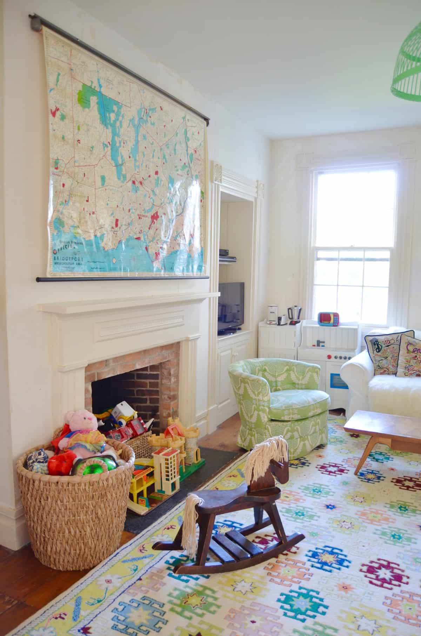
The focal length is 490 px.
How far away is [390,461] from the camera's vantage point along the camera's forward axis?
3.63 meters

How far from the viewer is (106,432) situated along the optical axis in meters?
3.18

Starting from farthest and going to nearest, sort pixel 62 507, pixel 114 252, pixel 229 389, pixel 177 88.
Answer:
pixel 229 389
pixel 177 88
pixel 114 252
pixel 62 507

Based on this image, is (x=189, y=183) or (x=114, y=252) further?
(x=189, y=183)

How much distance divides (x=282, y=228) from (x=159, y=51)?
263cm

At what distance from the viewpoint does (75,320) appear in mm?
2551

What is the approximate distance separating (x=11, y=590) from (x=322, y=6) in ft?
10.5

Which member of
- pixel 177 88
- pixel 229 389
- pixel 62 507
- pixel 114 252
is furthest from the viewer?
pixel 229 389

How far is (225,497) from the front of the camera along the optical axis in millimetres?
2318

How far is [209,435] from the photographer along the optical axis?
164 inches

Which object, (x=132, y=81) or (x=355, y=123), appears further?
(x=355, y=123)

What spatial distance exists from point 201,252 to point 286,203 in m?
1.86

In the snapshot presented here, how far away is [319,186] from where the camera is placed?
525 centimetres

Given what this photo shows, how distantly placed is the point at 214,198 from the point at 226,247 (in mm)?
1040

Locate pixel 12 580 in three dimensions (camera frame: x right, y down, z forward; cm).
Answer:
(-88, 116, 217)

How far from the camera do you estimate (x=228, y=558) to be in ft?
7.52

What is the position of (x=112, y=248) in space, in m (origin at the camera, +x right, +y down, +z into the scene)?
(-0.57, -0.40, 2.85)

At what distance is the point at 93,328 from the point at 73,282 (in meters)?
0.28

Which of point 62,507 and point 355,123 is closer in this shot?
point 62,507

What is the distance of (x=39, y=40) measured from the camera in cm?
232

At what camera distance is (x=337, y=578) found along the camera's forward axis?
2.23m

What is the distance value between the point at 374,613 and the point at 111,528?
3.96 feet

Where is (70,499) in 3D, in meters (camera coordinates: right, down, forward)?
(-0.62, 0.81, 2.18)
